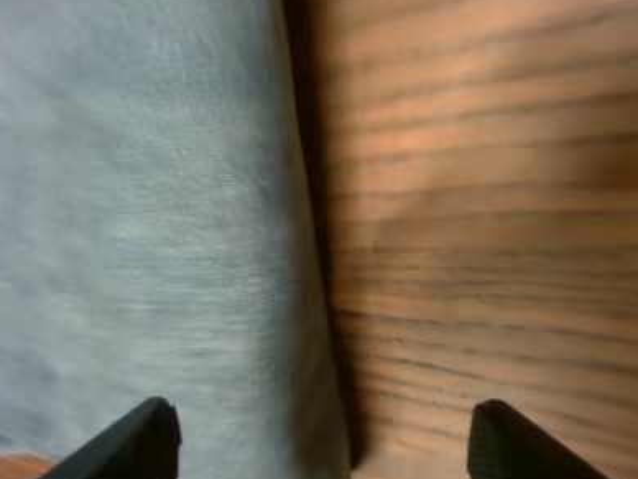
1. Do you think the surface at (147, 412) or the surface at (403, 334) is closer to the camera?
The surface at (147, 412).
2. In this picture, how far from the camera is the surface at (581, 150)?
12.7 centimetres.
3. For this image, determine the depth of the surface at (479, 420).
9.1 centimetres.
